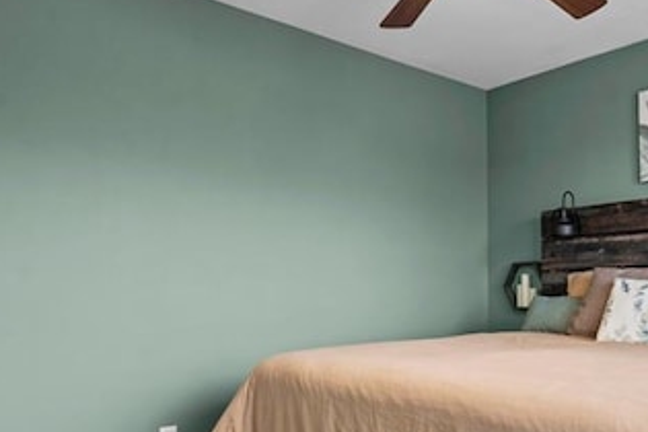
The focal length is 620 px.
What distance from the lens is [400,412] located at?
168 cm

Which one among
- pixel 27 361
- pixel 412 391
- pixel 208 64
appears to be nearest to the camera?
pixel 412 391

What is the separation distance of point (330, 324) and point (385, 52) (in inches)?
68.9

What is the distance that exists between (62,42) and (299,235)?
142cm

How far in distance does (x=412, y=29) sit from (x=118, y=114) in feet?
5.39

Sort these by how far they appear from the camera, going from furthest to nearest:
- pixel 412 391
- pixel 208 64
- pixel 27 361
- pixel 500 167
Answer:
1. pixel 500 167
2. pixel 208 64
3. pixel 27 361
4. pixel 412 391

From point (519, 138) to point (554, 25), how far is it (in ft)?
3.38

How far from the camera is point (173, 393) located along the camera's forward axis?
319cm

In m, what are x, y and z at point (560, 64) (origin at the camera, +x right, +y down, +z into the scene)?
(1.58, -1.01, 4.03)

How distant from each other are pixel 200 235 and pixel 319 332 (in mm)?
879

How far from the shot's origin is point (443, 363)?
2000 millimetres

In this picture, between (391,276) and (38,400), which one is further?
(391,276)

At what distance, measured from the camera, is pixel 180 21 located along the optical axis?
3.42 m

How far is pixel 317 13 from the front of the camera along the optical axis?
357 centimetres

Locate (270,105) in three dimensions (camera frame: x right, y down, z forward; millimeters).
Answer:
(-263, -597, 3662)

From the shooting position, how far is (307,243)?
369 centimetres

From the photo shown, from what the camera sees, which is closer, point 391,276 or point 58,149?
point 58,149

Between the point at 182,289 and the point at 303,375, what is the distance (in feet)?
4.23

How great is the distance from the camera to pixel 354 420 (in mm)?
1838

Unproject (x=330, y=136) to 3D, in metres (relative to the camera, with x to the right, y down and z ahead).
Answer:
(0.06, -0.46, 3.86)

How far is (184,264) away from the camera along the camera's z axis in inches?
129

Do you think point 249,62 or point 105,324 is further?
point 249,62

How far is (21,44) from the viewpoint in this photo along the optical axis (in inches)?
119
